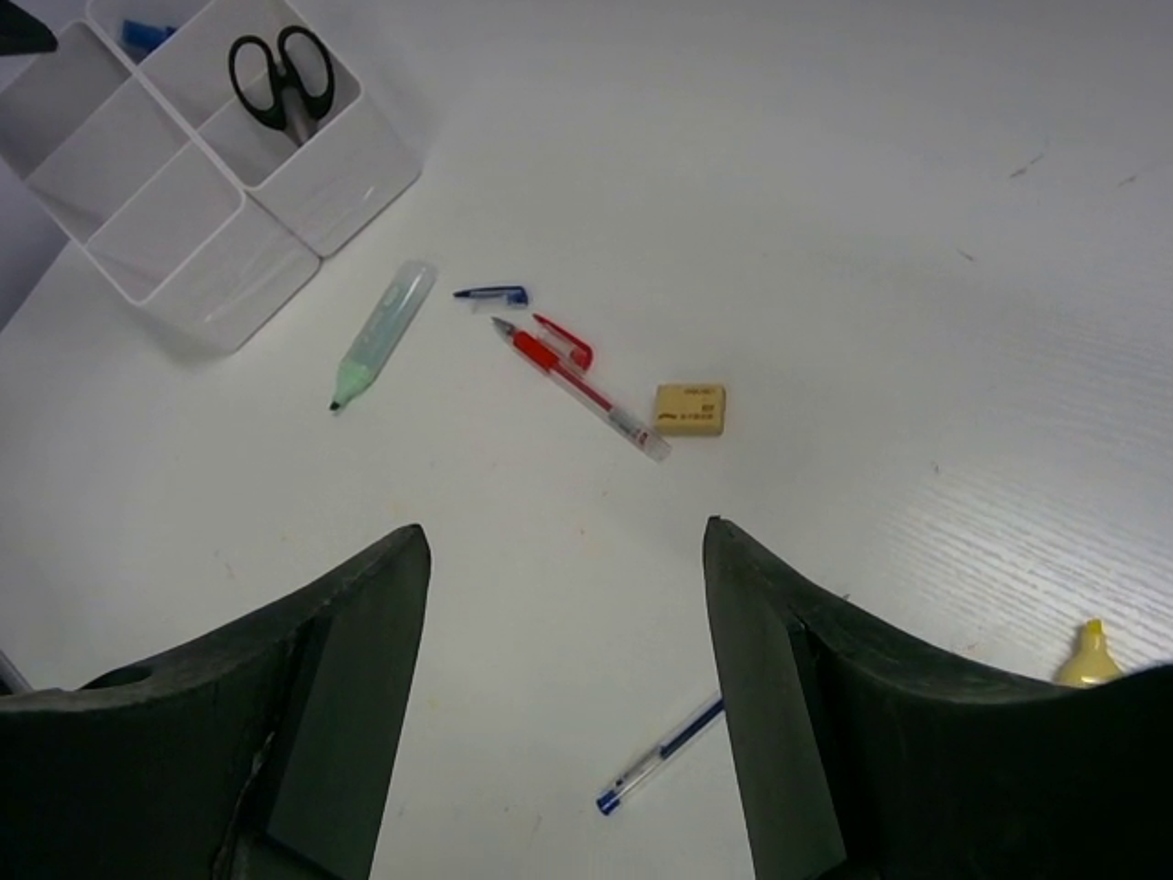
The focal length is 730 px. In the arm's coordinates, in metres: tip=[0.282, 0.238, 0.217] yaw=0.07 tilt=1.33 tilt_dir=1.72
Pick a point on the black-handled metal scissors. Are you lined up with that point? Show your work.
Black-handled metal scissors: at (286, 77)
Spot straight below the gripper: (724, 668)
Error right in the image ≈ -0.208 m
Error up in the image ≈ 0.332 m
Image right, in the arm's axes = (cos(yaw), sin(yaw)) = (cos(0.07), sin(0.07)) = (0.998, 0.070)
Image up, in the arm's axes = (-sin(yaw), cos(yaw)) = (-0.070, 0.998)
Move = error right × image right + error up × image up = -0.208 × (0.998, 0.070) + 0.332 × (-0.070, 0.998) = (-0.231, 0.317) m
Goal = tip + move = (0.282, 0.238) + (-0.231, 0.317) = (0.051, 0.555) m
Length of the move = √((-0.231)² + 0.317²) = 0.392 m
Lined up (within 0.02 m)? 0.392 ≥ 0.02, so no
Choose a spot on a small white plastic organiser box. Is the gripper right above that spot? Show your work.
Small white plastic organiser box: at (197, 206)
Spot straight below the gripper: (724, 668)
Error right in the image ≈ -0.283 m
Error up in the image ≈ 0.278 m
Image right, in the arm's axes = (cos(yaw), sin(yaw)) = (cos(0.07), sin(0.07)) = (0.998, 0.070)
Image up, in the arm's axes = (-sin(yaw), cos(yaw)) = (-0.070, 0.998)
Move = error right × image right + error up × image up = -0.283 × (0.998, 0.070) + 0.278 × (-0.070, 0.998) = (-0.302, 0.258) m
Goal = tip + move = (0.282, 0.238) + (-0.302, 0.258) = (-0.020, 0.496) m
Length of the move = √((-0.302)² + 0.258²) = 0.397 m
Lined up (within 0.02 m)? 0.397 ≥ 0.02, so no
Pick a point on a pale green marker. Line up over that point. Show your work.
Pale green marker: at (380, 334)
Spot straight below the gripper: (724, 668)
Error right in the image ≈ -0.182 m
Error up in the image ≈ 0.198 m
Image right, in the arm's axes = (cos(yaw), sin(yaw)) = (cos(0.07), sin(0.07)) = (0.998, 0.070)
Image up, in the arm's axes = (-sin(yaw), cos(yaw)) = (-0.070, 0.998)
Move = error right × image right + error up × image up = -0.182 × (0.998, 0.070) + 0.198 × (-0.070, 0.998) = (-0.195, 0.185) m
Goal = tip + move = (0.282, 0.238) + (-0.195, 0.185) = (0.087, 0.423) m
Length of the move = √((-0.195)² + 0.185²) = 0.269 m
Already lined up (within 0.02 m)? 0.269 ≥ 0.02, so no
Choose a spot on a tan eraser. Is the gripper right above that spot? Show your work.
Tan eraser: at (686, 407)
Spot straight below the gripper: (724, 668)
Error right in the image ≈ -0.005 m
Error up in the image ≈ 0.118 m
Image right, in the arm's axes = (cos(yaw), sin(yaw)) = (cos(0.07), sin(0.07)) = (0.998, 0.070)
Image up, in the arm's axes = (-sin(yaw), cos(yaw)) = (-0.070, 0.998)
Move = error right × image right + error up × image up = -0.005 × (0.998, 0.070) + 0.118 × (-0.070, 0.998) = (-0.013, 0.117) m
Goal = tip + move = (0.282, 0.238) + (-0.013, 0.117) = (0.269, 0.355) m
Length of the move = √((-0.013)² + 0.117²) = 0.118 m
Lined up (within 0.02 m)? 0.118 ≥ 0.02, so no
